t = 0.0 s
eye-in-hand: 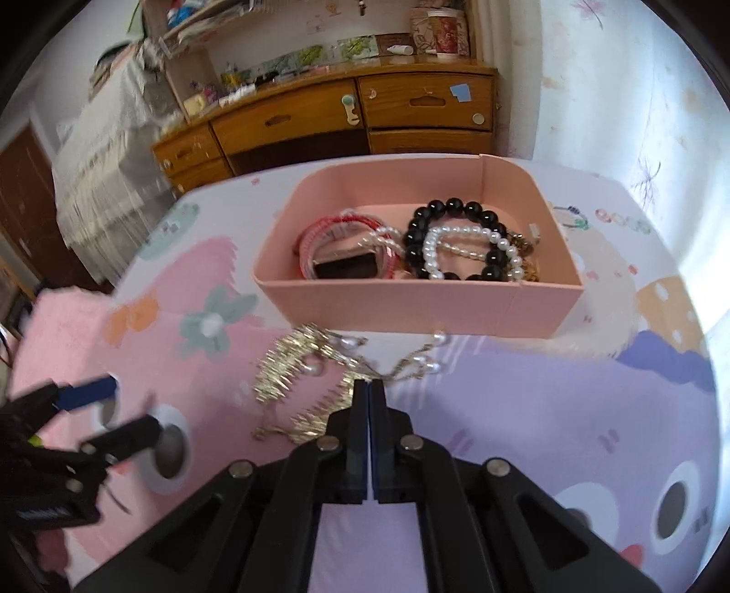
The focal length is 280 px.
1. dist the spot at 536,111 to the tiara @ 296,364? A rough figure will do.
approximately 47 cm
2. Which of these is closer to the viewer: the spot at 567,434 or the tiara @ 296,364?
the spot at 567,434
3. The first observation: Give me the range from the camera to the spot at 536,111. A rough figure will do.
approximately 28 cm
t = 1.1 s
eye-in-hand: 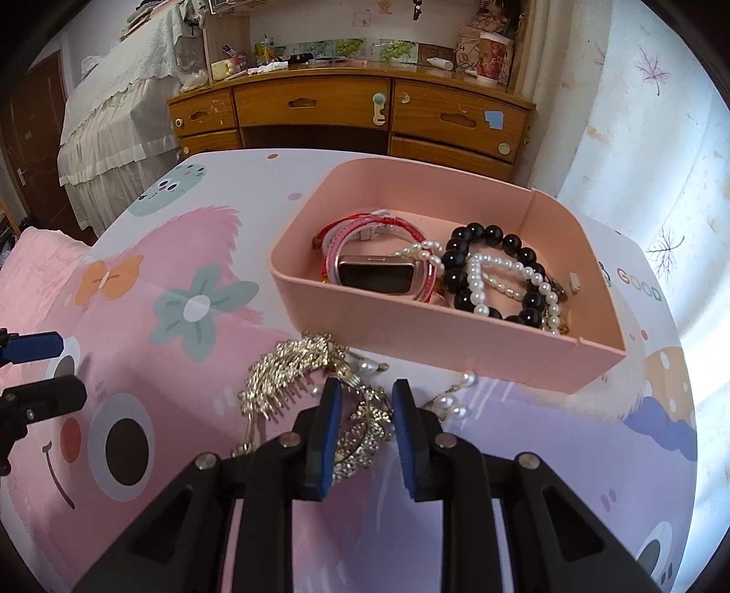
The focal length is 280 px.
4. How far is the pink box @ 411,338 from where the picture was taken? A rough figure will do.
approximately 12 cm
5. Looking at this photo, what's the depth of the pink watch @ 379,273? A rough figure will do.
approximately 15 cm
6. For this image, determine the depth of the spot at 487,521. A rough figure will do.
approximately 4 cm
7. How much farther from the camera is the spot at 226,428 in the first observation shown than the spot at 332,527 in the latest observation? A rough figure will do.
5 cm
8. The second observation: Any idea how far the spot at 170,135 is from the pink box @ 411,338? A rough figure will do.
approximately 128 cm
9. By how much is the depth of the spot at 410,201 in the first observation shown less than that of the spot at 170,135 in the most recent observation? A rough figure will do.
53 cm
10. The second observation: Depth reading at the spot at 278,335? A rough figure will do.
approximately 15 cm
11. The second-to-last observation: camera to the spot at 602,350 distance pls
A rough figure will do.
approximately 13 cm
